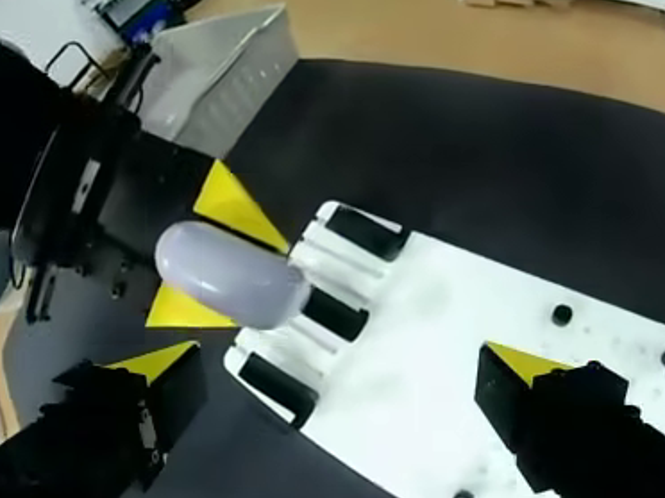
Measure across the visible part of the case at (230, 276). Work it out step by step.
Physical size ~ 2.4 cm
Opposite edges: (215, 311), (246, 240)
Size in pixels = sqrt((246 - 215)**2 + (311 - 240)**2) = 77 px
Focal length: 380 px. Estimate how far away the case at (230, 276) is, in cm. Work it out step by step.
Depth = focal length * physical size / size in pixels = 380 * 2.4 / 77 = 11.8 cm
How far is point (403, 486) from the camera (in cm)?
18.1
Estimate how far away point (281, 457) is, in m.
0.22
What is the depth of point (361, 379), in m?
0.23
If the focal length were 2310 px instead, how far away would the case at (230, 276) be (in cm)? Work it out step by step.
Depth = focal length * physical size / size in pixels = 2310 * 2.4 / 77 = 72.0 cm
